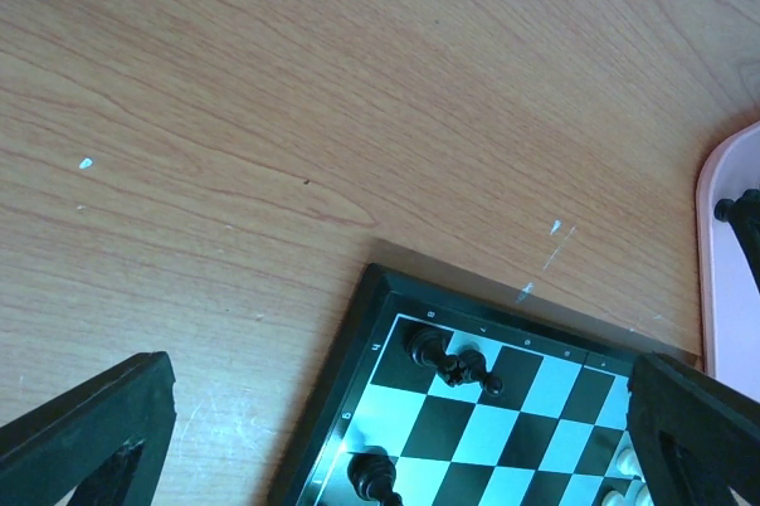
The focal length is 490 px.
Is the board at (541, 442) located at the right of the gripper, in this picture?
Yes

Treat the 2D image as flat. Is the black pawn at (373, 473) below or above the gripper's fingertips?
The black pawn at (373, 473) appears below the gripper's fingertips in the 2D image.

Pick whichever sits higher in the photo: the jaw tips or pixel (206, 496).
In the photo, the jaw tips appear higher than pixel (206, 496).

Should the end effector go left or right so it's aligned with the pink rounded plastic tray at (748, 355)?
The pink rounded plastic tray at (748, 355)? right.

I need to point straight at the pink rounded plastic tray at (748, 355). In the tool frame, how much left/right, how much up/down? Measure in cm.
Move the gripper 27.3 centimetres right and 19.6 centimetres down.

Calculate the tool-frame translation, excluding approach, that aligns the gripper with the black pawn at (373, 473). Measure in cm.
Aligning the claw with the black pawn at (373, 473) in the end effector's frame takes 1.2 centimetres left and 12.2 centimetres down.

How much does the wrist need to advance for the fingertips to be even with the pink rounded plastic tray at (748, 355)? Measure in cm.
Close to 22.8 centimetres.

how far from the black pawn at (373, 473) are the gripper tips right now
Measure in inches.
Around 5.6 inches, I'd say.

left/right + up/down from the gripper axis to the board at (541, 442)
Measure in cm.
The in-plane displacement from the gripper axis to the board at (541, 442) amounts to 7.7 centimetres right and 15.9 centimetres down.

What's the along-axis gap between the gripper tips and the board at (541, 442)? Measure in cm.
That'd be 11.8 centimetres.

